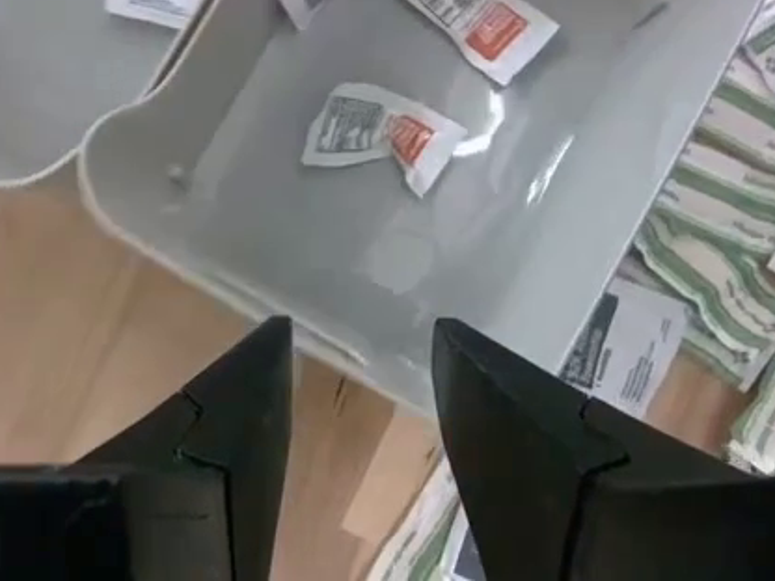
lateral correction for the bin @ column 306, row 243 = left by 1.1 cm
distance from fingertips to the narrow green-white packet @ column 747, row 311 = 19.2 cm
the bin @ column 306, row 243 approach depth from fingertips = 12.3 cm
